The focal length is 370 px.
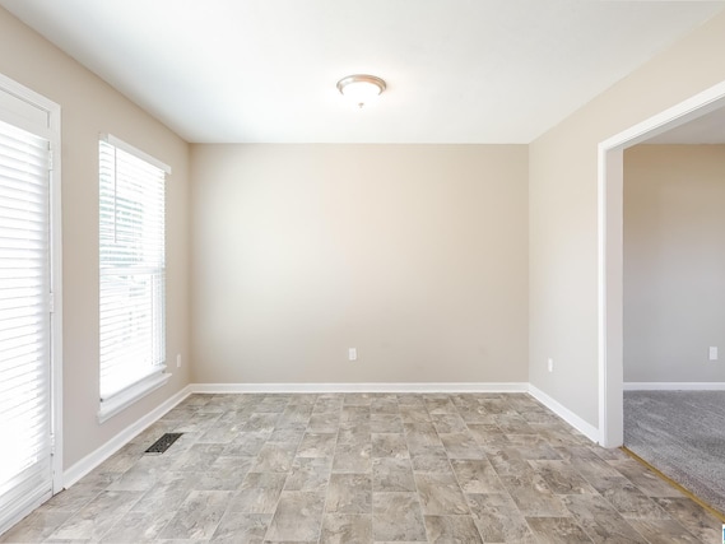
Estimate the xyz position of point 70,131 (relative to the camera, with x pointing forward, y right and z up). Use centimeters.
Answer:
(230, -182, 87)

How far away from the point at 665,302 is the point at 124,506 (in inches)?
202

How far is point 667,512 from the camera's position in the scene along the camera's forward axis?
1.95 m

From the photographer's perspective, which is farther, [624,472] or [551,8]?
[624,472]

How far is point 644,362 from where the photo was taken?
3983mm

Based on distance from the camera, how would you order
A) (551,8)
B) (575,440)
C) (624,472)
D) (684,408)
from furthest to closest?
(684,408), (575,440), (624,472), (551,8)

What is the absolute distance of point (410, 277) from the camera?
3.98 meters

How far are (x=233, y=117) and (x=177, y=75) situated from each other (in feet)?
2.41

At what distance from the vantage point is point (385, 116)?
10.5 ft

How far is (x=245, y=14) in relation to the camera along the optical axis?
1895 mm

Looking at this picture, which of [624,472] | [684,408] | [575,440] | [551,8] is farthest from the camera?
[684,408]

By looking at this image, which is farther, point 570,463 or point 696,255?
point 696,255

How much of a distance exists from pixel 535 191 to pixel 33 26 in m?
4.08

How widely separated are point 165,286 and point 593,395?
382cm

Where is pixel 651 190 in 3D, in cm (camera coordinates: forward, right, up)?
(396, 316, 89)

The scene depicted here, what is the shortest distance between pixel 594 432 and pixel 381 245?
2.49 meters

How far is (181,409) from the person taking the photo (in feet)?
11.5

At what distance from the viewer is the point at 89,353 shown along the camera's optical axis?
244cm

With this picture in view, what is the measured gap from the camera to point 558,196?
3.37m

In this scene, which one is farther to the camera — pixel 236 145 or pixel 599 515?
pixel 236 145

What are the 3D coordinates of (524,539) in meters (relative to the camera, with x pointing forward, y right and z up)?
(1.79, 0.79, -1.31)

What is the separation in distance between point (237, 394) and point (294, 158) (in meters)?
2.59

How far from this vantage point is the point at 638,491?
2145mm
